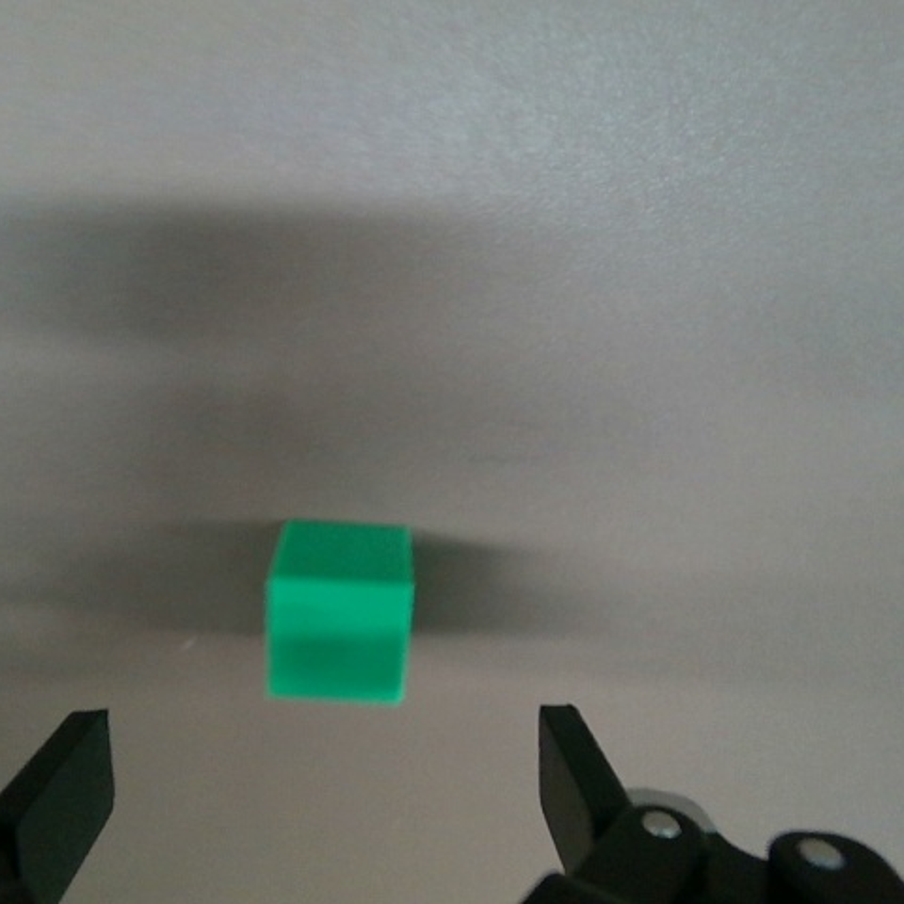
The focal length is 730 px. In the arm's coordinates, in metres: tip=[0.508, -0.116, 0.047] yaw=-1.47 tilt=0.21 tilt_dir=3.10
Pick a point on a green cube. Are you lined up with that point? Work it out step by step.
Green cube: pixel (341, 579)
Spot straight below the gripper: (333, 654)
Offset right in the picture ~ 0.003 m
Offset up in the picture ~ 0.021 m
Picture right, in the arm's axes = (cos(yaw), sin(yaw)) = (cos(-1.47), sin(-1.47)) = (0.101, -0.995)
Picture up, in the arm's axes = (-sin(yaw), cos(yaw)) = (0.995, 0.101)
Move = offset right * picture right + offset up * picture up = 0.003 * (0.101, -0.995) + 0.021 * (0.995, 0.101) = (0.021, -0.001) m
New position = tip + move = (0.508, -0.116) + (0.021, -0.001) = (0.529, -0.117) m
Distance to move = sqrt(0.021**2 + (-0.001)**2) = 0.021 m
Lined up (within 0.02 m)? 0.021 >= 0.02, so no
